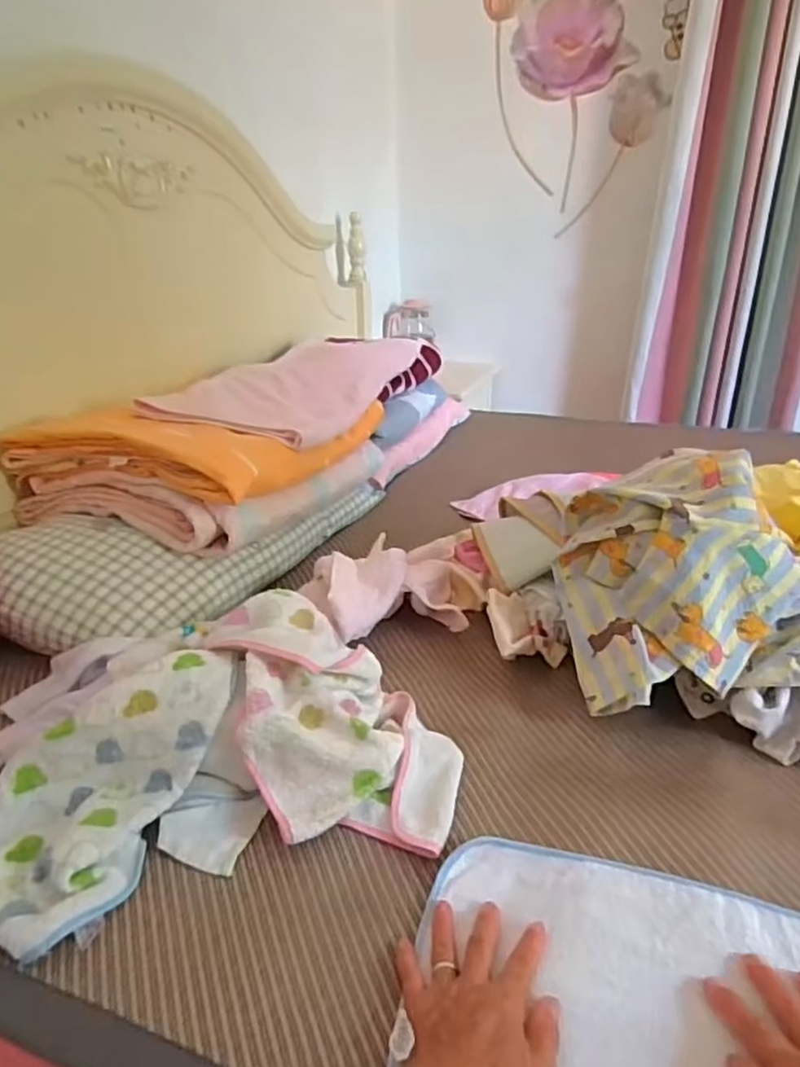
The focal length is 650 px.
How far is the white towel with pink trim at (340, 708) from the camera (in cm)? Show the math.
Endpoints: (217, 620), (437, 857)
True size ≈ 33.4 cm
Size in the image = √((437 − 217)² + (857 − 620)²) = 323 px
Distance from the camera = focal length × true size ÷ size in the image = 650 × 33.4 ÷ 323 = 67.2 cm
